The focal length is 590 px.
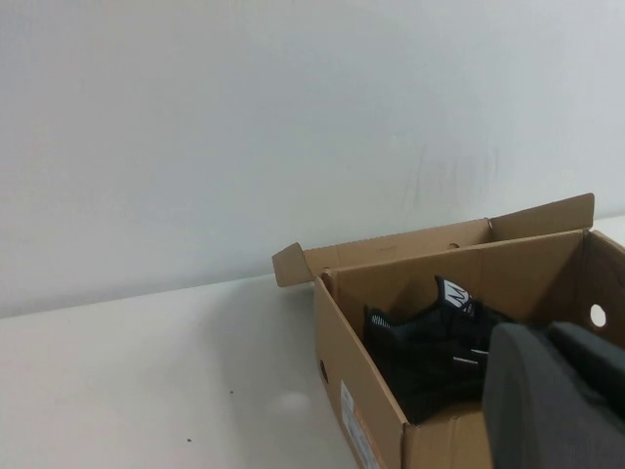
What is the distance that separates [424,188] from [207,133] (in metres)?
0.30

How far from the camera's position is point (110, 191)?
2.311ft

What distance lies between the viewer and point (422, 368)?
565 mm

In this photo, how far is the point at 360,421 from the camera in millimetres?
477

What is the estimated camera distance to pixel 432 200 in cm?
82.2

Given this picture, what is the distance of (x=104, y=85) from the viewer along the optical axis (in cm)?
63.3

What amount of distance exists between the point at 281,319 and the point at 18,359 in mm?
305

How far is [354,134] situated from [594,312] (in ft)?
1.11

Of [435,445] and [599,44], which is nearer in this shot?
[435,445]

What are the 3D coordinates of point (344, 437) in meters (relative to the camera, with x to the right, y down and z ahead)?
(0.034, 0.182, 0.552)

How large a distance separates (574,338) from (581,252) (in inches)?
22.49

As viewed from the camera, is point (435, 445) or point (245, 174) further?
point (245, 174)

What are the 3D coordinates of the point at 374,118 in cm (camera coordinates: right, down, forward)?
(8.2, -15.3, 72.8)

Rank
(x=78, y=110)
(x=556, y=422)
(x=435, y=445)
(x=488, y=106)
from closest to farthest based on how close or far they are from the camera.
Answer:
1. (x=556, y=422)
2. (x=435, y=445)
3. (x=78, y=110)
4. (x=488, y=106)

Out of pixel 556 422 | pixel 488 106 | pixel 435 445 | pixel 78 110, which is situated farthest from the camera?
pixel 488 106

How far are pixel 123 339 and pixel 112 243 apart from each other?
0.405ft

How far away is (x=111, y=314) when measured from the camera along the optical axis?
0.75 m

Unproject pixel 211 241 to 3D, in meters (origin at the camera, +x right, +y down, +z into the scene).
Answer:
(-0.128, -0.001, 0.779)

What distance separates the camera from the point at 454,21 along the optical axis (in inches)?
26.70

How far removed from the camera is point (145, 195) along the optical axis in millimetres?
718

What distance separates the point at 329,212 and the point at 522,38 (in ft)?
1.04

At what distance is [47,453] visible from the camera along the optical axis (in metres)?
0.56

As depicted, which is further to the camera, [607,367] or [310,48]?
[310,48]
